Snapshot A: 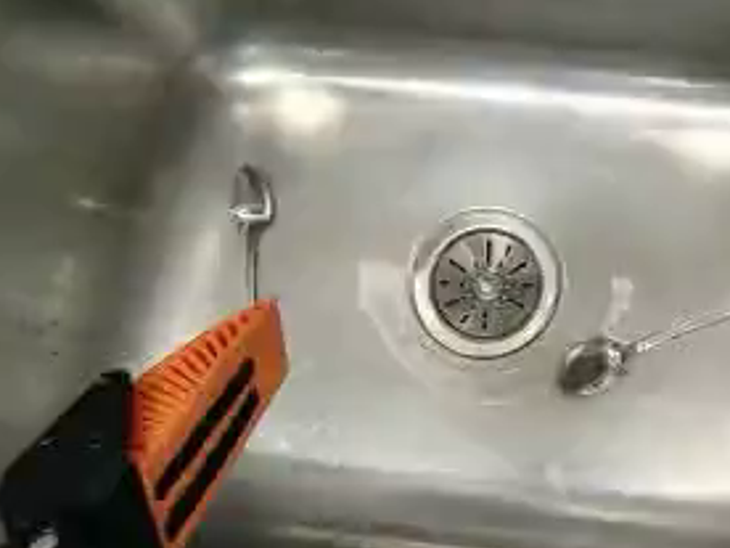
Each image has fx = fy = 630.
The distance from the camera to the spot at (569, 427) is 45.4 centimetres.
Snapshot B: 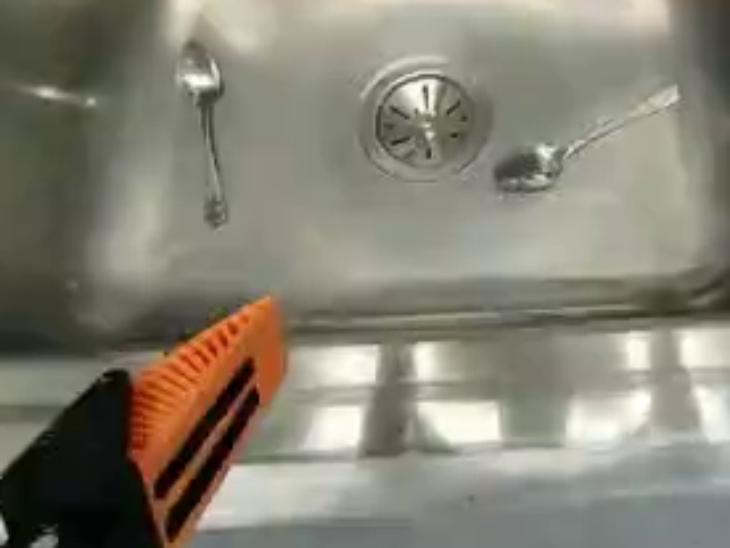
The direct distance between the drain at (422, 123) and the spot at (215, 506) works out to 33.0 centimetres.
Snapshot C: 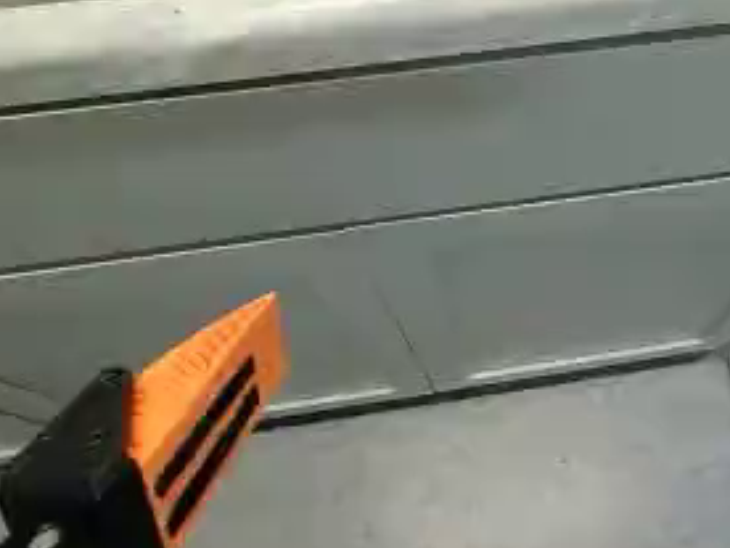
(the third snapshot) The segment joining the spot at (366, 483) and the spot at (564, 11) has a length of 88.4 centimetres.
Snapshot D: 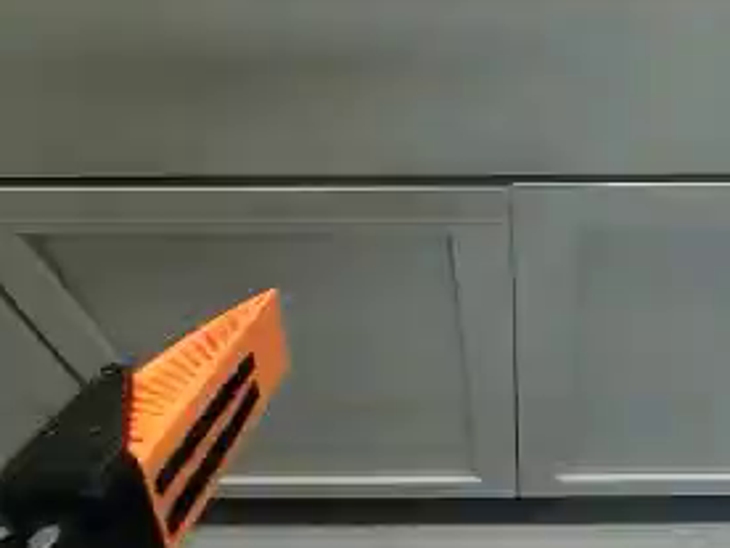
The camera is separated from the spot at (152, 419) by 14.9 centimetres.
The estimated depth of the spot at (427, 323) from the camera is 63.1 centimetres.
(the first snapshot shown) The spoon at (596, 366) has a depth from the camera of 45.6 centimetres.
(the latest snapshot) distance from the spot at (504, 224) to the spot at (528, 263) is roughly 5.3 centimetres
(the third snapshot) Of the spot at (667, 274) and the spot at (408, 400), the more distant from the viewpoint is the spot at (408, 400).
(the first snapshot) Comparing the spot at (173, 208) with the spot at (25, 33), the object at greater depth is the spot at (173, 208).
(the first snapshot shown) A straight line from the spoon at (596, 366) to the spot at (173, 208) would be 33.6 centimetres long.
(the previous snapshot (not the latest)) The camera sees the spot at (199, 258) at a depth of 50.9 centimetres.
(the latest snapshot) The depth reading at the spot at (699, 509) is 88.7 centimetres.
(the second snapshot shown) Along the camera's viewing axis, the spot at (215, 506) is 30.1 centimetres out.
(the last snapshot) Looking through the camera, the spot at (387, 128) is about 44.1 centimetres away.
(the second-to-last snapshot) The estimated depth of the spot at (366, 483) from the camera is 104.0 centimetres.
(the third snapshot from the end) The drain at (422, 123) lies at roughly 52.7 centimetres from the camera.
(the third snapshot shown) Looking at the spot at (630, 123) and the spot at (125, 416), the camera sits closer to the spot at (125, 416).
